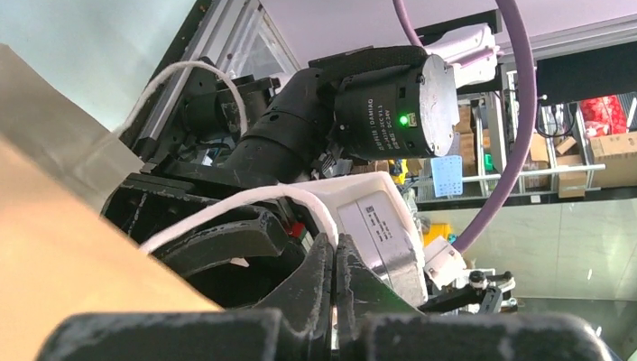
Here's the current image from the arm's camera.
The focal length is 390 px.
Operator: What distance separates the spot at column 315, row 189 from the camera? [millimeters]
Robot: 171 mm
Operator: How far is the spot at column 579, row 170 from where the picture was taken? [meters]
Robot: 3.359 m
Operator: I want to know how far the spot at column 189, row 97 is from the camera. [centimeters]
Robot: 54.3 cm
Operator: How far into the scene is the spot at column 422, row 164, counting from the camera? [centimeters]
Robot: 381.7 cm
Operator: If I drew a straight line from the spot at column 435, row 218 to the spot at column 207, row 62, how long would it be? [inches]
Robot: 159.2 in
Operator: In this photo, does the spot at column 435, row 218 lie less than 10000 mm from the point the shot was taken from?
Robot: yes
